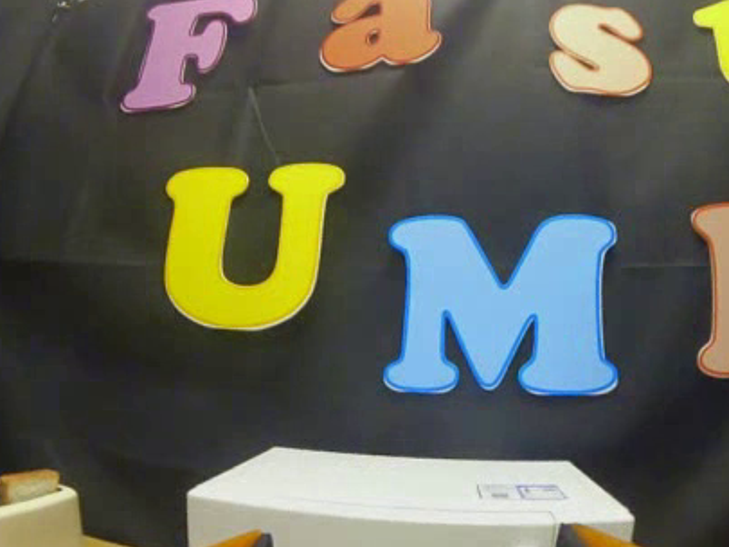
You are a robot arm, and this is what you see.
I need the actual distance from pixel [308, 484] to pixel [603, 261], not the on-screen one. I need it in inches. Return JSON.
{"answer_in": 21.8}
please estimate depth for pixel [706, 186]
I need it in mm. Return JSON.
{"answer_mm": 810}
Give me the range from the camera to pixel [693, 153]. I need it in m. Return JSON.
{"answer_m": 0.829}
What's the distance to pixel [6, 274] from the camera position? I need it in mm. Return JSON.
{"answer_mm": 987}
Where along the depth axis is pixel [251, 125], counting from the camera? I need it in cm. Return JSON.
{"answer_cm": 99.7}
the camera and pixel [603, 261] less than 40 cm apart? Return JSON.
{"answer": false}
